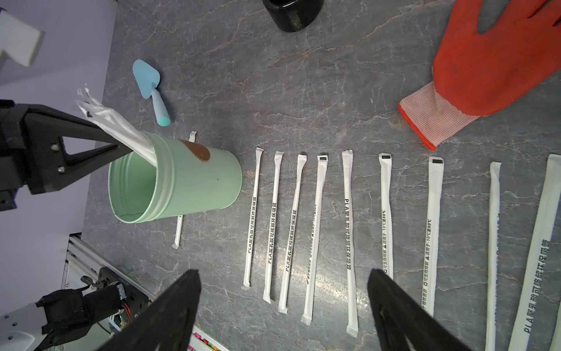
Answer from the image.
### How far does the hand need to go straight ahead to be even with the pale mint-green cup near (188, 182)?
(A) 12.8 in
(B) 6.3 in
(C) 8.9 in
(D) 18.2 in
B

### I need the approach-axis distance from the fingertips to the red glove near (501, 60).
(A) 7.0 in
(B) 3.7 in
(C) 24.7 in
(D) 13.1 in
A

### Find the left/right offset of the pale mint-green cup near (188, 182) relative to the tips of the gripper.
(A) 4.9 in right
(B) 4.9 in left
B

### The red glove near (501, 60) sits on which side of the fingers, left or right?
(A) right
(B) left
A

